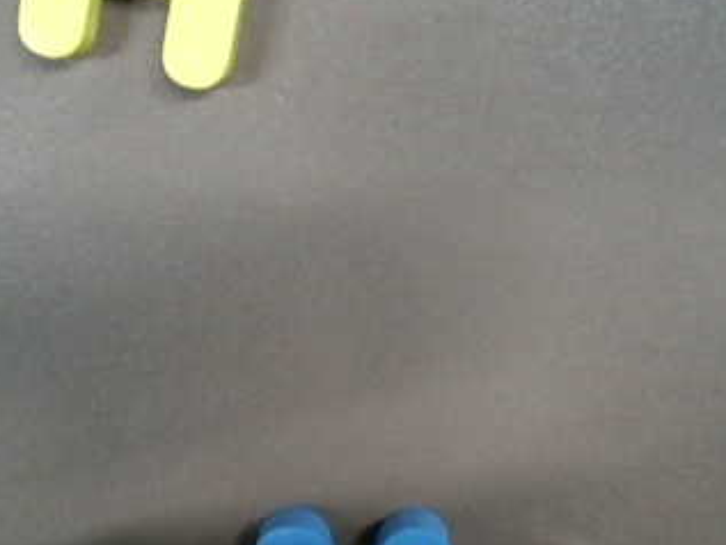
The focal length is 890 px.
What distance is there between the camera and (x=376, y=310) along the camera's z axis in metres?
0.14

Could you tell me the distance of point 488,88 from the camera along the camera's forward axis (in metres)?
0.13

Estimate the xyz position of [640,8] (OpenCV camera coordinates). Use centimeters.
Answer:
(4.1, -3.9, 12.9)

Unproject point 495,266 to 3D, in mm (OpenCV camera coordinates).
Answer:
(21, -1, 137)

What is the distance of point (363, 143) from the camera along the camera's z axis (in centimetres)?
13.4

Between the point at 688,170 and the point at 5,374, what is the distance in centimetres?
11.1

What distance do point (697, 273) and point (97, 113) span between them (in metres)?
0.10

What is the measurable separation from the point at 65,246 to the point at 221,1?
46mm

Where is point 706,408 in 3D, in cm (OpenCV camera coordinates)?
(5.5, 2.2, 14.0)

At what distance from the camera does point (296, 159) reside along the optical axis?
0.442 ft

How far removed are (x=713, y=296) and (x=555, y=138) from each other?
0.04m

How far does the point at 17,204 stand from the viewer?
0.14 metres

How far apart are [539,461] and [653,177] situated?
0.159 feet

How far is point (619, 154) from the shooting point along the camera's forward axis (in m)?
0.13

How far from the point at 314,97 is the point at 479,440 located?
0.06 m

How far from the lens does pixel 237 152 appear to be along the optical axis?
0.14 meters

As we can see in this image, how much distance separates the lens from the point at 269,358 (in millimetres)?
141

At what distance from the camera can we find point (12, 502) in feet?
0.48
